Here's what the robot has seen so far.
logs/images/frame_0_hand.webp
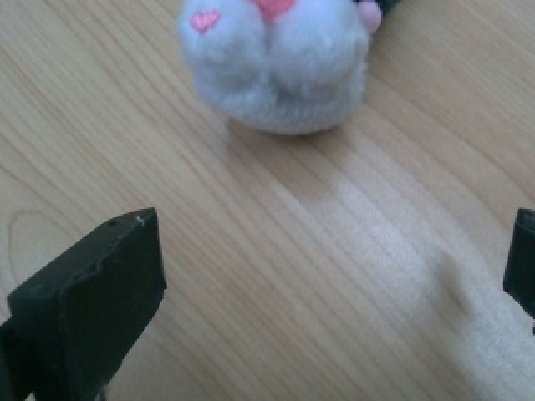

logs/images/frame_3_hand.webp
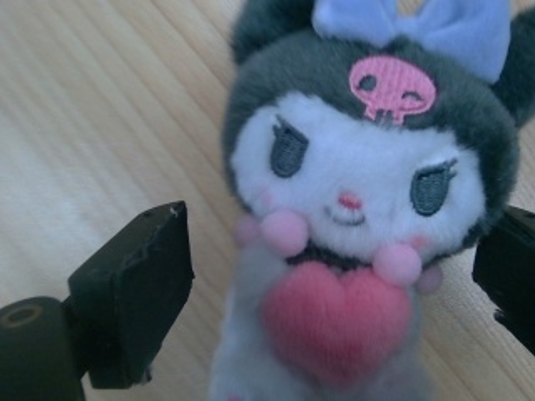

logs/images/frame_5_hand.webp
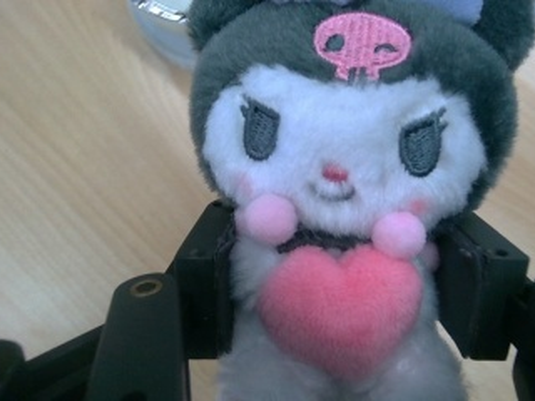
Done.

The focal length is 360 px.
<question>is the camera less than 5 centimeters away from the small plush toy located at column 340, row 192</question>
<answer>nope</answer>
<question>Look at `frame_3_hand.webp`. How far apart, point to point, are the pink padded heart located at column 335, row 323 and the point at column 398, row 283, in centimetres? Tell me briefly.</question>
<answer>About 1.5 centimeters.</answer>
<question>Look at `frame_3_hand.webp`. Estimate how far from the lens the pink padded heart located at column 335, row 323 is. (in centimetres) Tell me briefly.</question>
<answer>Somewhere near 6.8 centimeters.</answer>
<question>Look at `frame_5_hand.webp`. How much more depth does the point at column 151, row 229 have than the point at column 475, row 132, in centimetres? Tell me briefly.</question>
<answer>Something like 22.2 centimeters.</answer>
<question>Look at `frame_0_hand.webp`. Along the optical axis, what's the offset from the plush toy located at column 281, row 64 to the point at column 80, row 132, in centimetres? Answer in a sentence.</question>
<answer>I'd say 4.5 centimeters.</answer>
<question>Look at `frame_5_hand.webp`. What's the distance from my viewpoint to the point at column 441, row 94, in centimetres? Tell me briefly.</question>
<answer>Roughly 6.6 centimeters from the viewpoint.</answer>
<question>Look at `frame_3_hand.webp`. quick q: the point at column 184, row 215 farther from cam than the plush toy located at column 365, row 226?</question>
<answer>yep</answer>
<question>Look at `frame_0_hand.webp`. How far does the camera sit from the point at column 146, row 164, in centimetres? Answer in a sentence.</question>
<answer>It's roughly 13.9 centimeters from the lens.</answer>
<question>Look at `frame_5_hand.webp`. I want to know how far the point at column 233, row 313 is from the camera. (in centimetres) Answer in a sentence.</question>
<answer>I'd estimate 8.1 centimeters.</answer>
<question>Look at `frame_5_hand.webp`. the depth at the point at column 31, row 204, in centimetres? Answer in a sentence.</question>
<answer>I'd estimate 30.0 centimeters.</answer>
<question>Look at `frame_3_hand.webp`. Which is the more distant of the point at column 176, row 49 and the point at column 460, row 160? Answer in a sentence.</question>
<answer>I think the point at column 176, row 49.</answer>
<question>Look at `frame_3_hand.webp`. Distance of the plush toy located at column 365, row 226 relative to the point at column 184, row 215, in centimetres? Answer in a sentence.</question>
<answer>I get 4.6 centimeters.</answer>
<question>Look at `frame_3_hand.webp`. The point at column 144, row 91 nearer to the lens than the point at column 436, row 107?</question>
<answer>nope</answer>
